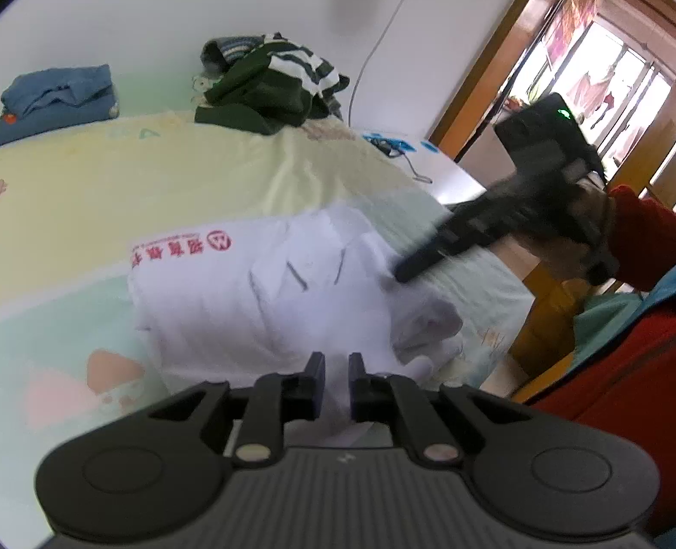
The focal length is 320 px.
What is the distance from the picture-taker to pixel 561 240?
21.7cm

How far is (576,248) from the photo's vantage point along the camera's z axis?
21.5cm

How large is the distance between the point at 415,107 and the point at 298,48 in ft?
2.791

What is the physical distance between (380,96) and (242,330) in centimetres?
111.9

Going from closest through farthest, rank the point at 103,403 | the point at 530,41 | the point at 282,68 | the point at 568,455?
the point at 568,455 → the point at 103,403 → the point at 282,68 → the point at 530,41

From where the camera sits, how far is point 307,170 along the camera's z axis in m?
0.452

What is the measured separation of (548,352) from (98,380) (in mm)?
1792

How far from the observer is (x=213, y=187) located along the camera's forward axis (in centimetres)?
34.9

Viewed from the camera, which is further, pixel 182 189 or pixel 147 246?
pixel 182 189

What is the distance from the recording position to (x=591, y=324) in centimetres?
97.2

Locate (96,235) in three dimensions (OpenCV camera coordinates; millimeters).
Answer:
(-229, -38, 238)

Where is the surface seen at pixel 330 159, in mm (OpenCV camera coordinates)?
(-14, -191, 507)

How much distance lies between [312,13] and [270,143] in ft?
1.666

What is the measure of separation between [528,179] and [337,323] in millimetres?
172

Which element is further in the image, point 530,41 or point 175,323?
point 530,41

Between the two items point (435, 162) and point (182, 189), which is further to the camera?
point (435, 162)

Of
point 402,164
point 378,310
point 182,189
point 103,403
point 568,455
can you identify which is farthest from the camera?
point 402,164

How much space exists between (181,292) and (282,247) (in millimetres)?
95

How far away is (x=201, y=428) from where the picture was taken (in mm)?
63

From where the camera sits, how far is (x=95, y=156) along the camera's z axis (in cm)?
30.5

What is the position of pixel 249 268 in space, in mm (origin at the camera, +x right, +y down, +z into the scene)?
(-64, -4, 228)

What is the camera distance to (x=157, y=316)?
173mm

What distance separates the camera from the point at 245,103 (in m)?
0.496
